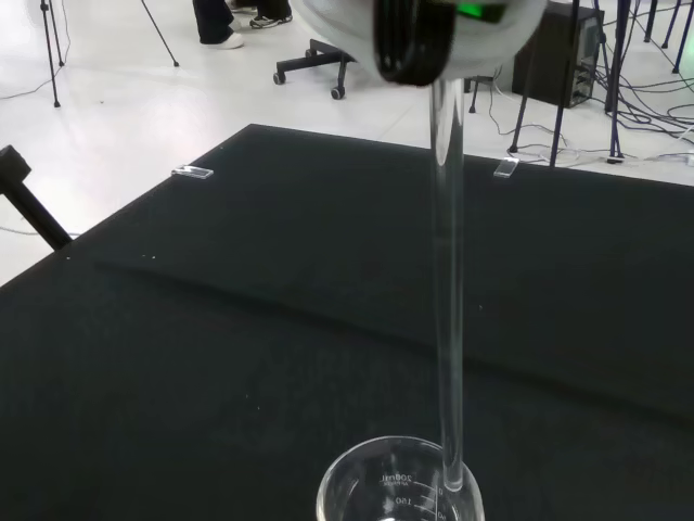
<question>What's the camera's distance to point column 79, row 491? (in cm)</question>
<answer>39.8 centimeters</answer>
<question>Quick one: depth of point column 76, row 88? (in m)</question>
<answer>3.372 meters</answer>
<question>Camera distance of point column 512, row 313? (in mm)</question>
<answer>518 millimeters</answer>
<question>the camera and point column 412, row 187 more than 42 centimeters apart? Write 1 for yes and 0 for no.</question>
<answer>1</answer>
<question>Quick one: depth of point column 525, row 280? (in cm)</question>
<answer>55.3 centimeters</answer>
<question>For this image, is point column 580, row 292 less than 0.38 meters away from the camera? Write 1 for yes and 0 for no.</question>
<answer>0</answer>
